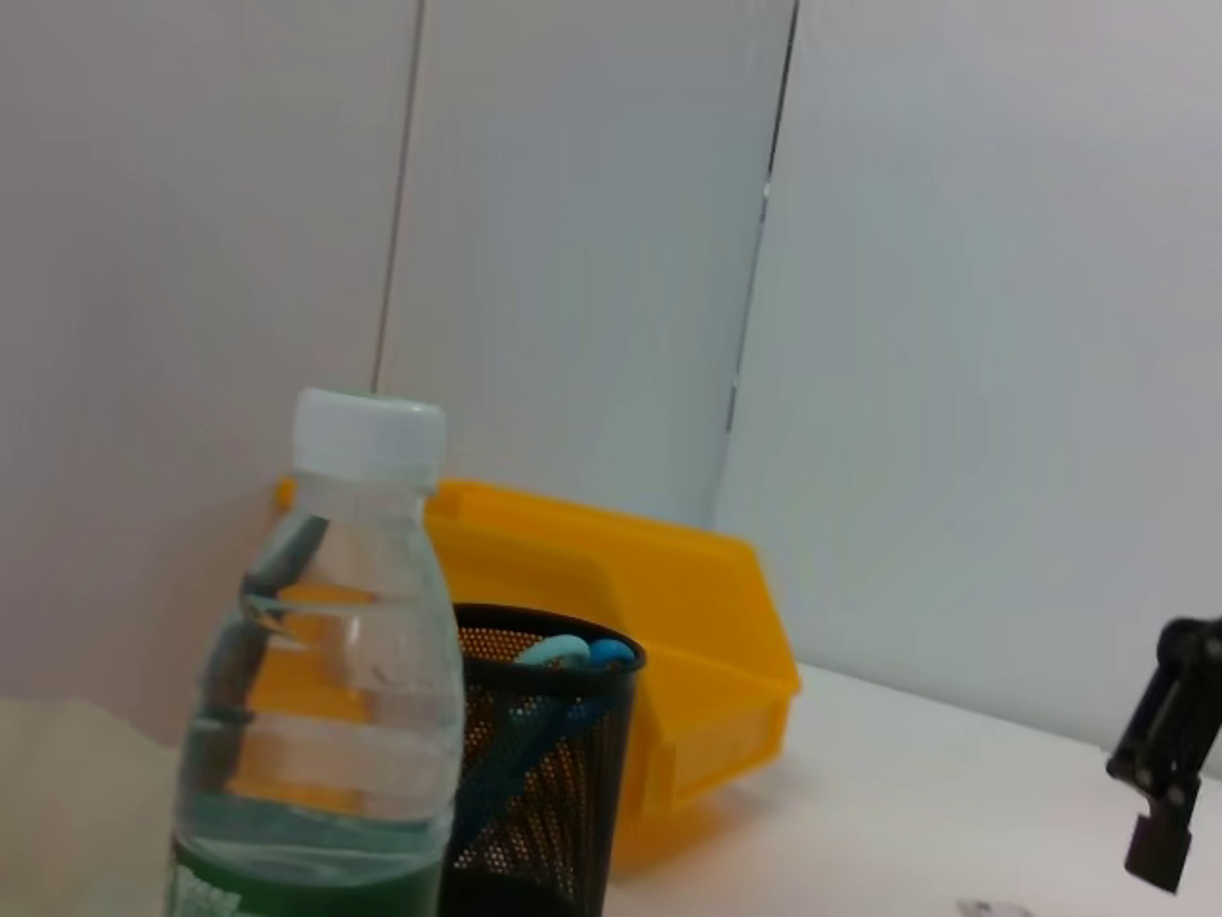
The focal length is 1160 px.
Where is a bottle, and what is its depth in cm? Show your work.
Position in the image: (316, 705)
Edges: (215, 650), (463, 680)
Size in the image = √((463 - 215)² + (680 - 650)²) = 250 px
True size ≈ 5.2 cm
Depth = focal length × true size / size in the image = 1160 × 5.2 / 250 = 24.1 cm
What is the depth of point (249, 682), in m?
0.24
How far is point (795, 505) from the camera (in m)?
0.90
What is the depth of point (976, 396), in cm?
82.6
